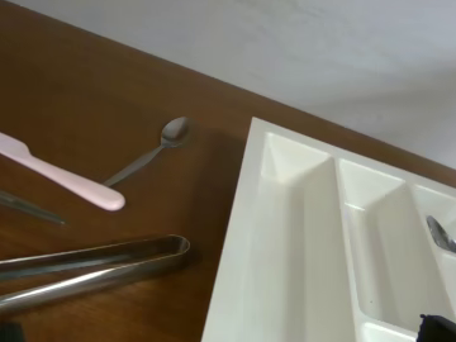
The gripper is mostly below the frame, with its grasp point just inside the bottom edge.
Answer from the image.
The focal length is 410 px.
Q: Compute the distance along the gripper's forward axis from the finger tips to the spoon at (x=176, y=129). Report lengths in inches. Roughly is fine. Just the number.
A: 15
Q: Do you need to move left to be aligned with the spoon at (x=176, y=129)? Write 1 for yes and 0 for no.
A: 1
